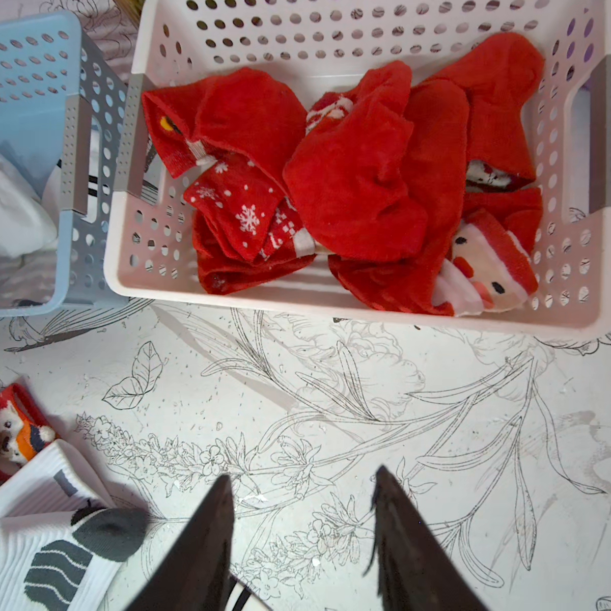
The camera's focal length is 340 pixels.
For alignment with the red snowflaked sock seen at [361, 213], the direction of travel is right.
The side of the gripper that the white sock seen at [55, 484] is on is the left.
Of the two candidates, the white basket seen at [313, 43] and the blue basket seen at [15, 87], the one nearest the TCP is the white basket.
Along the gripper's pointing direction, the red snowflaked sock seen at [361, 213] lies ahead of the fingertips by five inches.
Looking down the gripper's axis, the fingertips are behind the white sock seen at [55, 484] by five inches.
